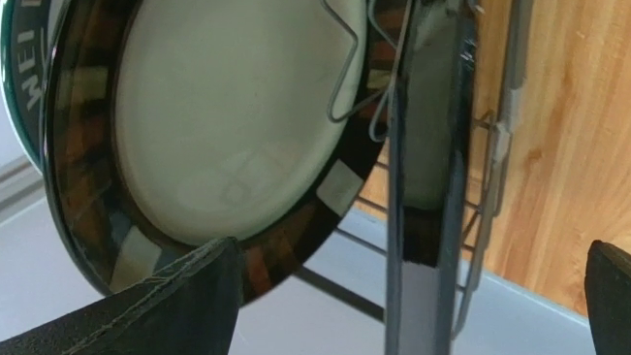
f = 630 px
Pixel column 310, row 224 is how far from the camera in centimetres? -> Maybe 35.4 cm.
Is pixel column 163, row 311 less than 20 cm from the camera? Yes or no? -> yes
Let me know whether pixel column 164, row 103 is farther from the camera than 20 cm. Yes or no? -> yes
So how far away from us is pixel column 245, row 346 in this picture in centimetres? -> Its depth is about 48.7 cm.
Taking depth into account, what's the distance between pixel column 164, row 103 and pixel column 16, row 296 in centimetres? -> Estimated: 36.0 cm.
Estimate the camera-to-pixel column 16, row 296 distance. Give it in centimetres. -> I'd say 54.1 cm.
